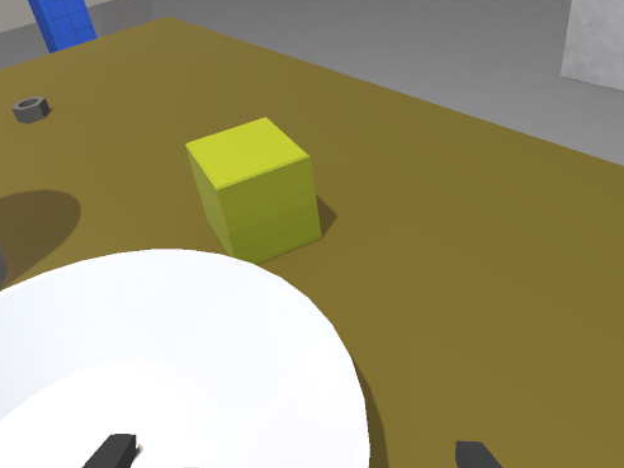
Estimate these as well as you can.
Distance from camera: which is greater, point [334, 150] or the nut seen at [31, 109]?
nut seen at [31, 109]
Distance from camera: which is greater, the block seen at [256, 190] or point [197, 127]?
point [197, 127]
Distance from camera: which is greater, the plate seen at [149, 367] or point [118, 175]?
point [118, 175]
Distance from camera: which is greater, point [228, 78] or point [94, 419]?
point [228, 78]
Depth estimate for point [587, 368], please. Give it in mm.
159
What is the distance between the camera and point [464, 421]? Give it in mm.
150
The block seen at [256, 190] is how far from the nut seen at [31, 109]? Give it in mm.
238
